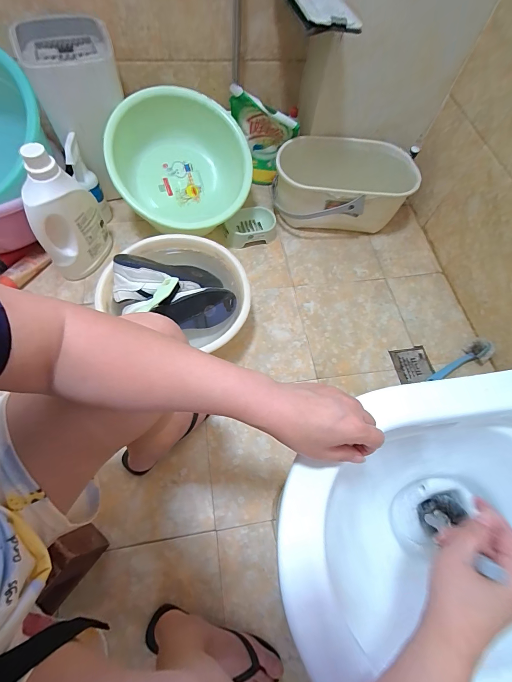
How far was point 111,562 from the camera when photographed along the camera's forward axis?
1.963 ft

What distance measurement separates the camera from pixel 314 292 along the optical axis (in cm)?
91.4

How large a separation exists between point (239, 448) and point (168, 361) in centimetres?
49.4

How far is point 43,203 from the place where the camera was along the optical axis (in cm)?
68.2

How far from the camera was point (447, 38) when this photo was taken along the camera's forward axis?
0.75 meters

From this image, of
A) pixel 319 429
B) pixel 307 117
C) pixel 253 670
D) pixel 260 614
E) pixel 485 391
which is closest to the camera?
pixel 319 429

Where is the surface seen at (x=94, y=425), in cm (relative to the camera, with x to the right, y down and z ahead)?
(-18.5, 9.7, 35.4)

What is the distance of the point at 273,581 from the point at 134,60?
4.250 feet

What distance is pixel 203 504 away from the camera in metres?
0.66

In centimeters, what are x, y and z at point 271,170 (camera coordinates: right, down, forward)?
(4.9, -56.1, 104.7)

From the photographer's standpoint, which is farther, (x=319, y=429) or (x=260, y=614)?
(x=260, y=614)

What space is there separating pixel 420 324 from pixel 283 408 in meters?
0.73

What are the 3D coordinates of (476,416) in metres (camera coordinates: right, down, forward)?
(0.273, 0.094, 0.392)

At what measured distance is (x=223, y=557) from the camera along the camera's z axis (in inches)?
24.08

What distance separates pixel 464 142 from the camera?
82.2cm

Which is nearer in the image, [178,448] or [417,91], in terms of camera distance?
[178,448]

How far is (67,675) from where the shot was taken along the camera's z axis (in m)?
0.29

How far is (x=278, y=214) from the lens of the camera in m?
1.01

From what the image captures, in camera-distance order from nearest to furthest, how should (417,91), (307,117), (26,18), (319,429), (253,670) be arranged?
1. (319,429)
2. (253,670)
3. (26,18)
4. (417,91)
5. (307,117)

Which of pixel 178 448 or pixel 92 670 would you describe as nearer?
pixel 92 670

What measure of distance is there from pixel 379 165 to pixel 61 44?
0.83 meters

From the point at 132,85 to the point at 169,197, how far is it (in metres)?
0.31

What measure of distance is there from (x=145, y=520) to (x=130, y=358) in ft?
1.73
